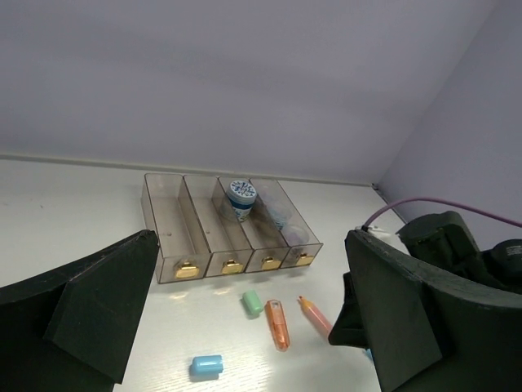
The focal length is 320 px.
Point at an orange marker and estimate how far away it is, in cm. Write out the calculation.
Location: (272, 308)
Opposite edges: (271, 299), (284, 350)
Apparent size = √((284 − 271)² + (350 − 299)²) = 53 px
Physical size ≈ 8.4 cm
Depth = focal length × physical size ÷ apparent size = 320 × 8.4 ÷ 53 = 50.7 cm
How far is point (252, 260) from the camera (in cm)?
57.6
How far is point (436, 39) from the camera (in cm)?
82.7
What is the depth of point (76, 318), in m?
0.087
